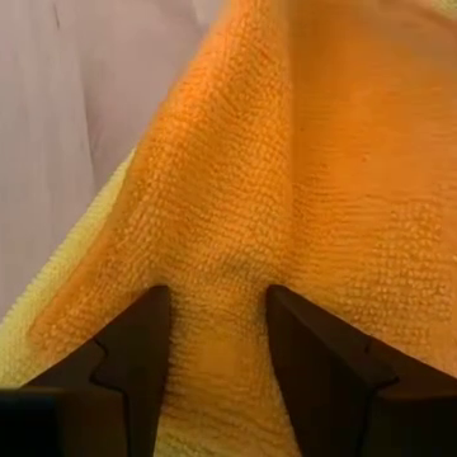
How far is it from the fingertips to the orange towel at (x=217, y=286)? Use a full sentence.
The distance from the fingertips to the orange towel at (x=217, y=286) is 7mm.
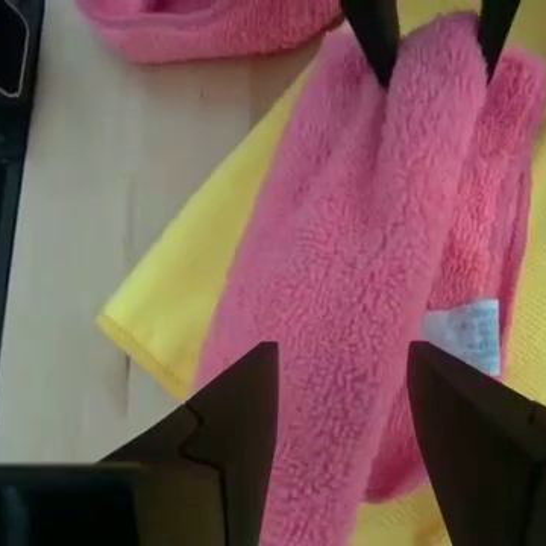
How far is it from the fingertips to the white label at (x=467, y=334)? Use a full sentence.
The distance from the fingertips to the white label at (x=467, y=334) is 43mm.
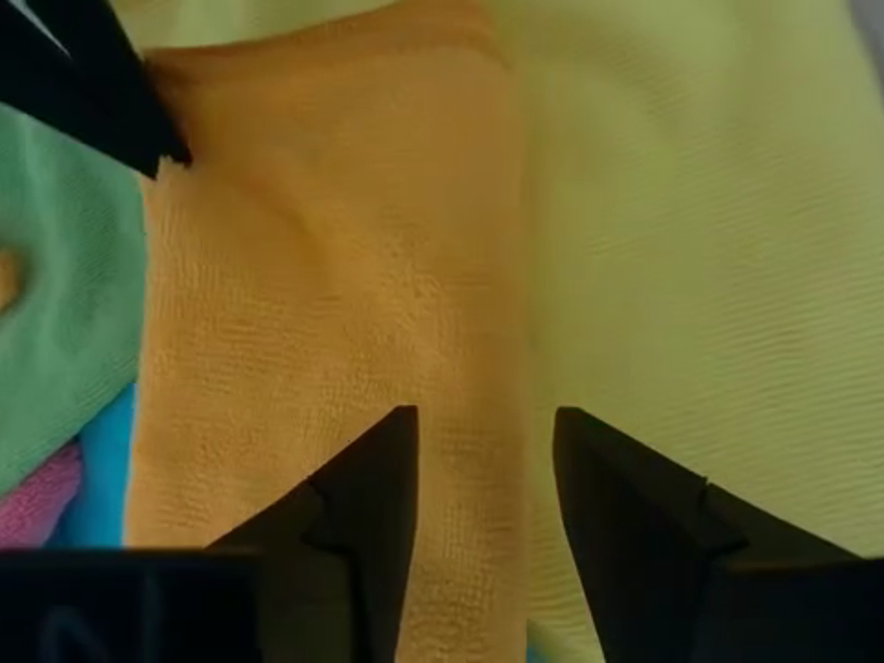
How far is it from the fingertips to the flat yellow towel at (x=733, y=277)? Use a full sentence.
The distance from the fingertips to the flat yellow towel at (x=733, y=277) is 73mm.
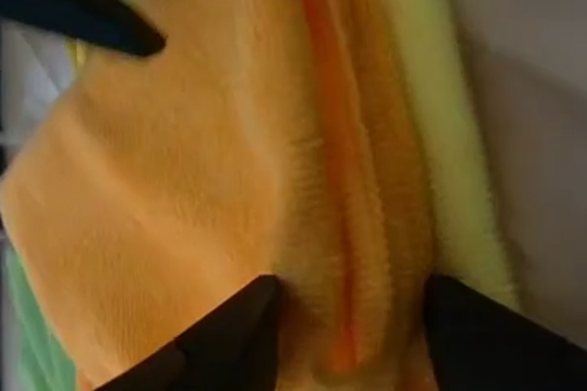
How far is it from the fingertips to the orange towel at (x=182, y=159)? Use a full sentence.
The distance from the fingertips to the orange towel at (x=182, y=159) is 77mm.
